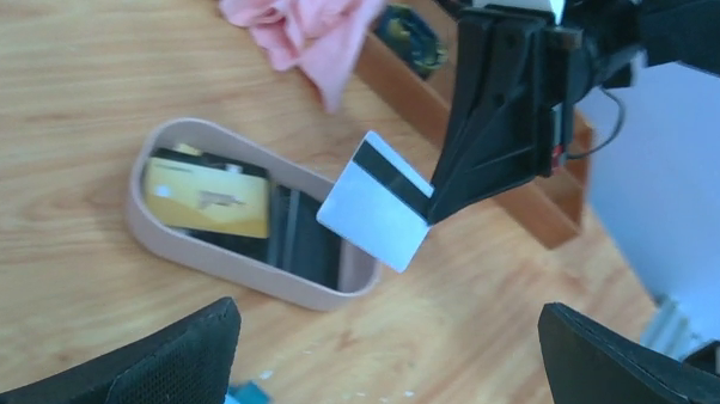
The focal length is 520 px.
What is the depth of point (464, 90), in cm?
31.4
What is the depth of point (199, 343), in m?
0.12
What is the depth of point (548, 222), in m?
0.63
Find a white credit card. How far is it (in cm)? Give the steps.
Pixel: (372, 207)
Opposite edges: (358, 246), (408, 165)
Size in the image = sqrt((408 - 358)^2 + (246 - 165)^2) = 95 px
Physical size: about 5.4 cm
Depth = focal length * physical size / size in the image = 520 * 5.4 / 95 = 29.6 cm
